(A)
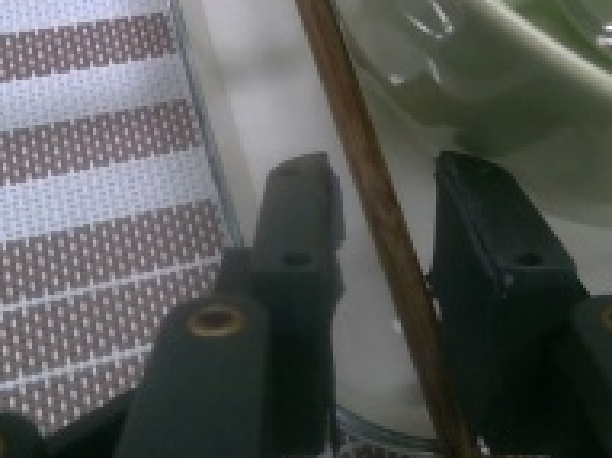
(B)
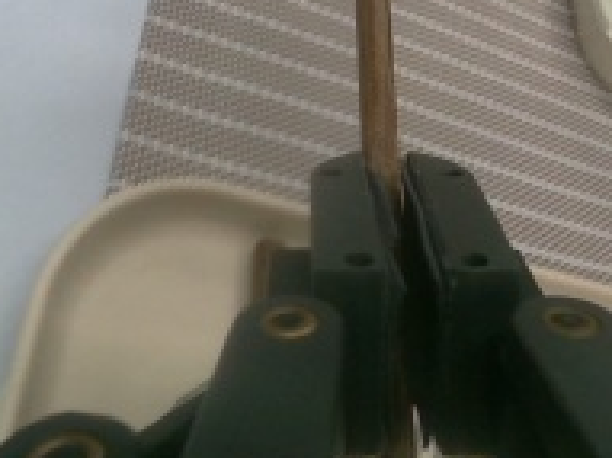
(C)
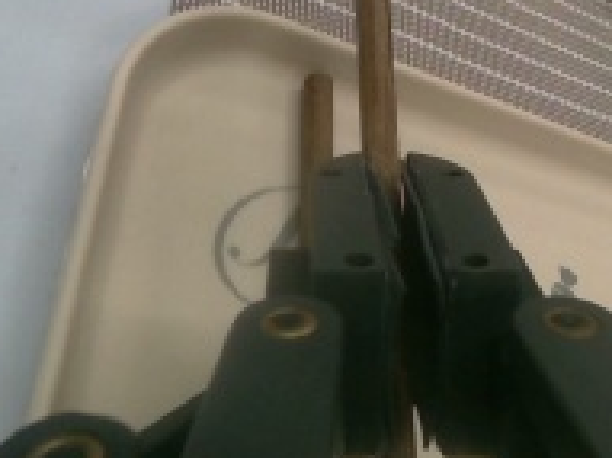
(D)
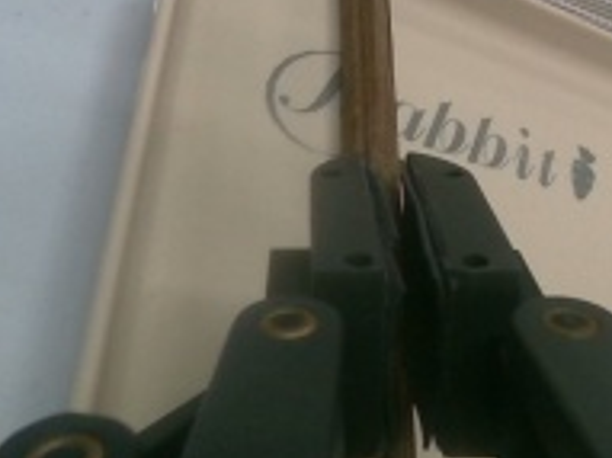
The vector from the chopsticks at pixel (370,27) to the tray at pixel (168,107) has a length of 4.6 centimeters.
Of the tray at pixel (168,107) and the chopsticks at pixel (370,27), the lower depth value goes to the chopsticks.
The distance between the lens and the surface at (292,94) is 15.8 centimeters.
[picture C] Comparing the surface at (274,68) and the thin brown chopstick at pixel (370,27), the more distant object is the surface at (274,68).
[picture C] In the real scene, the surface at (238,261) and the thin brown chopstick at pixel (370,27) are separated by 5.6 centimeters, point to point.
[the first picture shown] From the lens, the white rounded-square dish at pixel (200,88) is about 13.8 centimeters away.
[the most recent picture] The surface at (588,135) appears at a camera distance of 20.4 centimeters.
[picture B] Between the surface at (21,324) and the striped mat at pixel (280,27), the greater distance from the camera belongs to the striped mat at pixel (280,27).
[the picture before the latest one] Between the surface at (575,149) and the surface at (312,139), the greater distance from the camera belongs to the surface at (575,149).
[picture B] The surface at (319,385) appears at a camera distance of 6.2 centimeters.
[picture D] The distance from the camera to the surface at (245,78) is 15.3 centimeters.
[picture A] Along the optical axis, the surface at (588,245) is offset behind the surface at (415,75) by 3.7 centimeters.
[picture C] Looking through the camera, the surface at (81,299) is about 12.4 centimeters away.
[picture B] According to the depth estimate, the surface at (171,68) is 17.9 centimeters from the camera.
